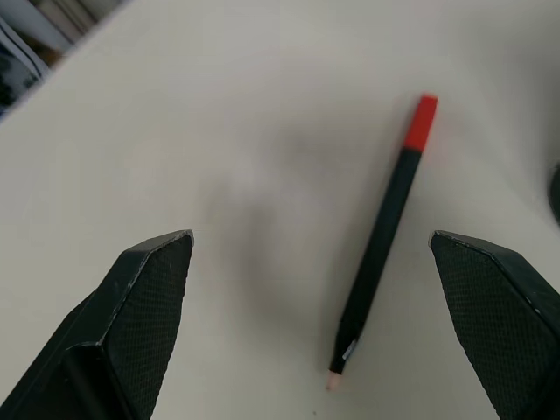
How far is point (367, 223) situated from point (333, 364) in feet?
0.187

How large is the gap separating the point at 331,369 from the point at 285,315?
25mm

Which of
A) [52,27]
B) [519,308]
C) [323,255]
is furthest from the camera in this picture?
[52,27]

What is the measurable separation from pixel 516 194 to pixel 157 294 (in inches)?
5.47

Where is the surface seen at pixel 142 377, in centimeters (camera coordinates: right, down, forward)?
(-2.7, 3.2, 6.6)

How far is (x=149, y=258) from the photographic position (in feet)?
0.241

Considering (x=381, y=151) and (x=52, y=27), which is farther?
(x=52, y=27)

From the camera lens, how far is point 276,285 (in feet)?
0.451

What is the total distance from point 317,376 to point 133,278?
0.272ft

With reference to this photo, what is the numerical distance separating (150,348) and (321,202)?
0.321ft

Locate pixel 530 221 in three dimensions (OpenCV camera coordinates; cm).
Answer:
(9.7, 0.4, 13.2)

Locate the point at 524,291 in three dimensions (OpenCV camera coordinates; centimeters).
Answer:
(4.5, 1.5, 6.3)

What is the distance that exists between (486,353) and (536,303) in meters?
0.020

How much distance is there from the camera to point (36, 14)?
871mm

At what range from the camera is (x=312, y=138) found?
0.538 ft

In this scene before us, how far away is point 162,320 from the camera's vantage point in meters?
0.076

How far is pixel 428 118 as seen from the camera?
147 millimetres

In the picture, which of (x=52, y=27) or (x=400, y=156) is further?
(x=52, y=27)

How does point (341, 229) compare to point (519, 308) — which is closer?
point (519, 308)

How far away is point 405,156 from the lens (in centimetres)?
14.3

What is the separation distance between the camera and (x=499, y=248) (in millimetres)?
77

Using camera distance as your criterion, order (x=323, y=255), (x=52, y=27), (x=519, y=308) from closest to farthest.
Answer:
(x=519, y=308)
(x=323, y=255)
(x=52, y=27)

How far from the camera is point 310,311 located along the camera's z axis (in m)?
0.132
